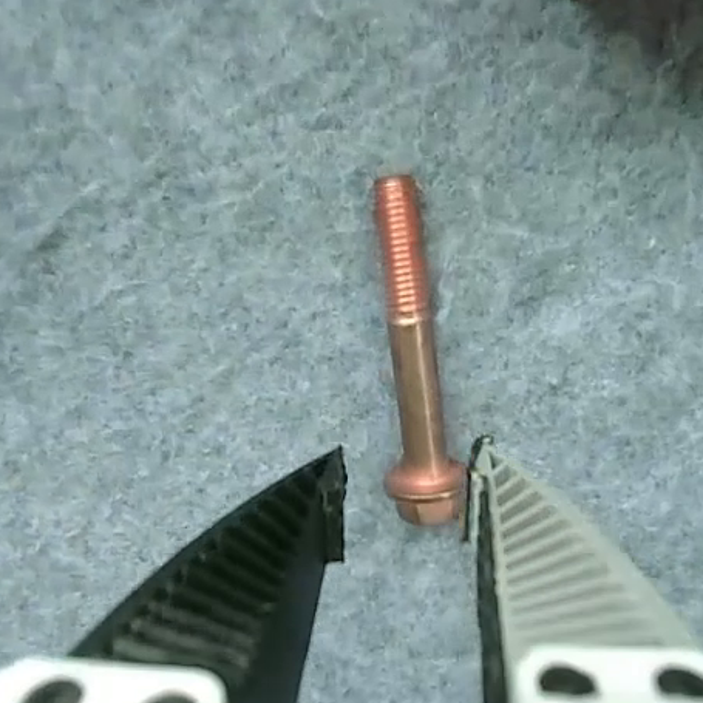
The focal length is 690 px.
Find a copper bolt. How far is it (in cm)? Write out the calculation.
Position in the image: (411, 340)
Edges: (410, 176), (426, 525)
Apparent size = √((426 − 410)² + (525 − 176)²) = 349 px
Actual size ≈ 7.4 cm
Depth = focal length × actual size ÷ apparent size = 690 × 7.4 ÷ 349 = 14.6 cm
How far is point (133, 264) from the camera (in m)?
0.15
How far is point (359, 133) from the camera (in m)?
0.14
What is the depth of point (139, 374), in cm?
16.3
